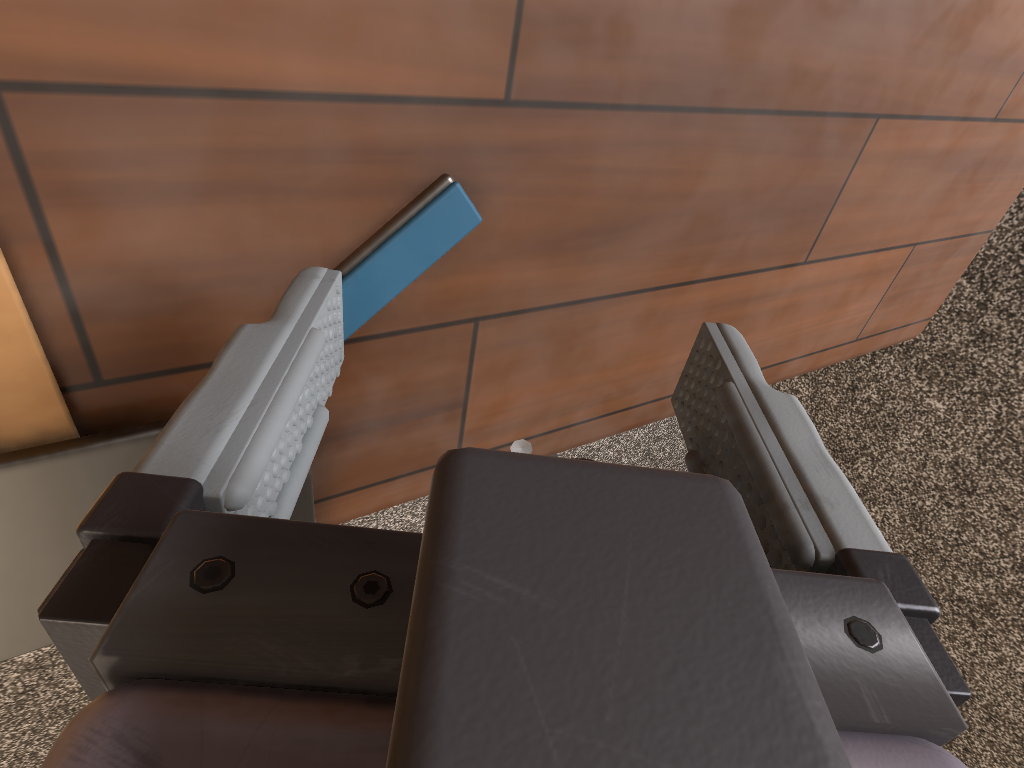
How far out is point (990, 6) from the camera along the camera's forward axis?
0.28 meters

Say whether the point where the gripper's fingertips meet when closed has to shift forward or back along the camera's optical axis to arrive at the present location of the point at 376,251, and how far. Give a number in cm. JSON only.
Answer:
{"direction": "forward", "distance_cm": 2.2}

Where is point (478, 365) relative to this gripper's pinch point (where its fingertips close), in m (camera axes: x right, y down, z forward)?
(-0.016, 0.004, 0.087)

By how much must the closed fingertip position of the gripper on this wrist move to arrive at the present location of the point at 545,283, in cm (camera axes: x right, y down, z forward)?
(1.2, -2.9, 7.8)

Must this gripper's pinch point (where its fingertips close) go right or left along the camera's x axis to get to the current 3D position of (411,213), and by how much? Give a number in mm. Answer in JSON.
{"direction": "left", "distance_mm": 34}

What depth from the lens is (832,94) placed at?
0.26 m

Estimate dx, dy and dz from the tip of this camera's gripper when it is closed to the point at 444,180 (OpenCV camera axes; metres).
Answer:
(-0.023, -0.052, 0.024)

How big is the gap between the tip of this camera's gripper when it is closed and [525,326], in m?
0.09

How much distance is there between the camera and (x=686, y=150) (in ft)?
0.76

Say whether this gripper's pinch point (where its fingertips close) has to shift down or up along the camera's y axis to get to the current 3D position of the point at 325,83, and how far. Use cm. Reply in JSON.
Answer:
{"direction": "up", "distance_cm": 6.7}

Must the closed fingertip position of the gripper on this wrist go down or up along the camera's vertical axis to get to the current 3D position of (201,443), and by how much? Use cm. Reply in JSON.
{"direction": "down", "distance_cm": 2.2}

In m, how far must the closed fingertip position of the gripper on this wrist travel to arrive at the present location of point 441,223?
0.05

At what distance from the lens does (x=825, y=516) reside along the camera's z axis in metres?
0.10

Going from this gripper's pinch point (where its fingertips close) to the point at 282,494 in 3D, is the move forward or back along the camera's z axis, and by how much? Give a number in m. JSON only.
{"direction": "back", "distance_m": 0.043}

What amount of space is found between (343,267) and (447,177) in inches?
1.72

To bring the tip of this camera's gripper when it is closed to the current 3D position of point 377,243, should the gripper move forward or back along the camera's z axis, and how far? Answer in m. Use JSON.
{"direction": "forward", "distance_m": 0.024}

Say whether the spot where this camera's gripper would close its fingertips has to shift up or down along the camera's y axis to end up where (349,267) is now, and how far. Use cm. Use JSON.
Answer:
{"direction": "up", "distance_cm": 2.5}

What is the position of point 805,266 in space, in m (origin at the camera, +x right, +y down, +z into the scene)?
(0.171, -0.069, 0.334)
